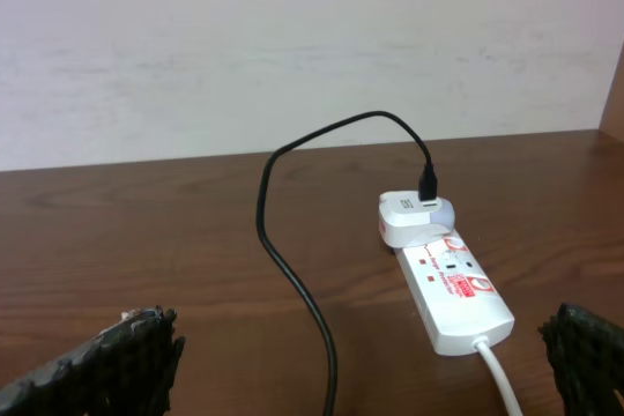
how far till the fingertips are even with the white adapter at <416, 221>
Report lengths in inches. 9.1
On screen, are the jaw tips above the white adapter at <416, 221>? no
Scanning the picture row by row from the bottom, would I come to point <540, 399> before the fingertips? yes
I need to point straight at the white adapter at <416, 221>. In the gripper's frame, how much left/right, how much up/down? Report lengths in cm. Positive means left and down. -5.4, 8.2
